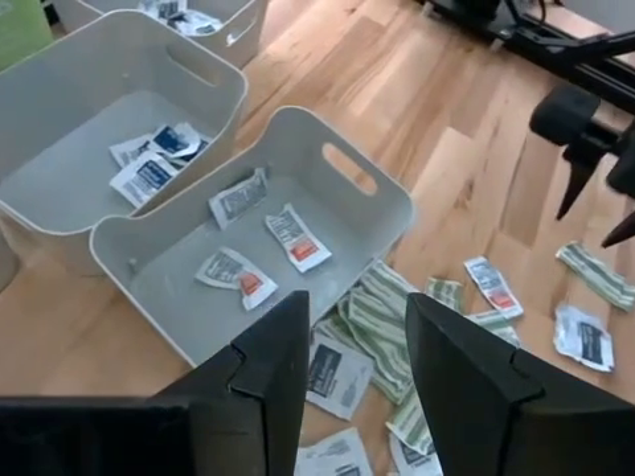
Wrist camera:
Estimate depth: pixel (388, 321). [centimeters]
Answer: 35.0 cm.
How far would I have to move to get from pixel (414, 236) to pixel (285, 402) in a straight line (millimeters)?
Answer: 345 mm.
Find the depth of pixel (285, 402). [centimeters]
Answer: 7.5 cm.
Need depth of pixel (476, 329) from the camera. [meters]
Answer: 0.082 m.
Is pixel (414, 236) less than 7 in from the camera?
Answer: Nope.
